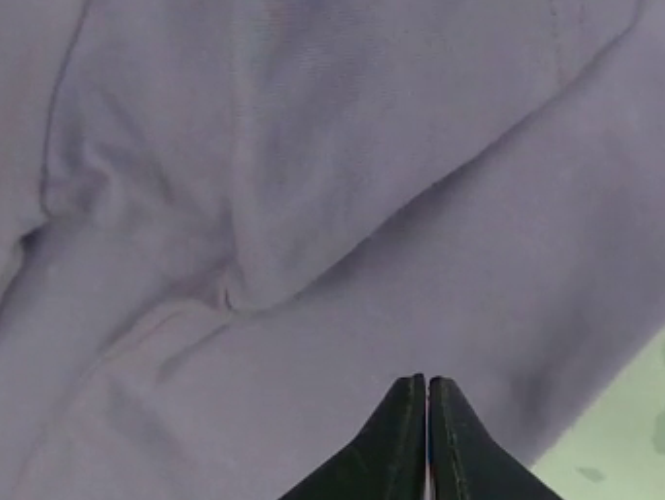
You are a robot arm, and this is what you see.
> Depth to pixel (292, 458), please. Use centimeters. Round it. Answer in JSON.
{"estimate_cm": 20}
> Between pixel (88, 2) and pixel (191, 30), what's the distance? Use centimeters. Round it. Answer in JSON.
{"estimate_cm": 2}
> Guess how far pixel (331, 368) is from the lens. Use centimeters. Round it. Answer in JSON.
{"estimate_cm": 19}
